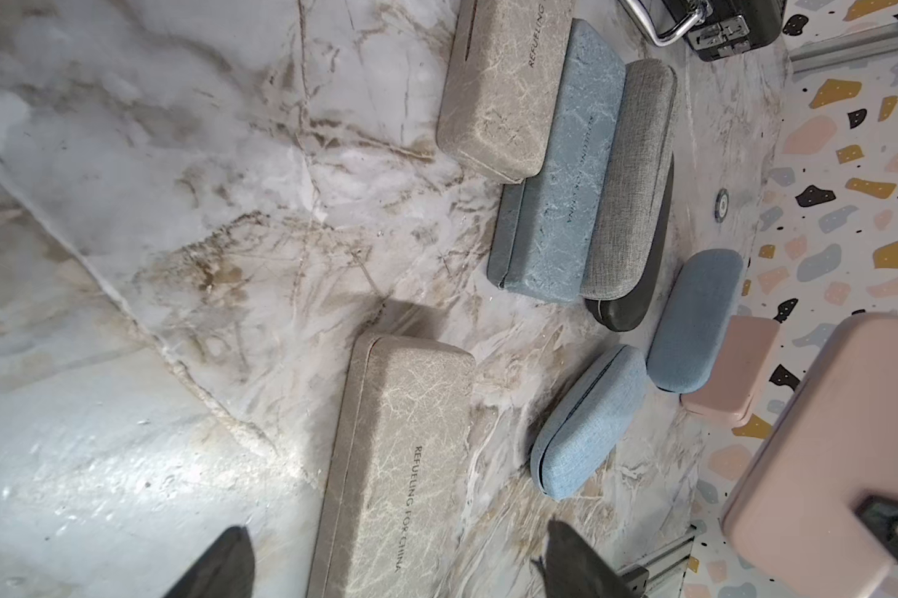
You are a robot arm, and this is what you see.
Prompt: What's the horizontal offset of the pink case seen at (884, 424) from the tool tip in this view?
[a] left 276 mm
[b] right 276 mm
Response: [b] right 276 mm

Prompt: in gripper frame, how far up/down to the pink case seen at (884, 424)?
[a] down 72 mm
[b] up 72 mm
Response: [a] down 72 mm

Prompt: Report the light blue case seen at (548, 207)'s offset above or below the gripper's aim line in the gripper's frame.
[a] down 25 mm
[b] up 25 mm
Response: [b] up 25 mm

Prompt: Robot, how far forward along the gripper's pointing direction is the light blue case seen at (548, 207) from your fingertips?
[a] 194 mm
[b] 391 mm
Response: [a] 194 mm

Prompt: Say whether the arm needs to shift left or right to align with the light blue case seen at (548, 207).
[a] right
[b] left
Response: [a] right

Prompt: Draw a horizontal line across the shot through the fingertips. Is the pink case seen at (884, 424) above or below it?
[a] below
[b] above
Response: [b] above

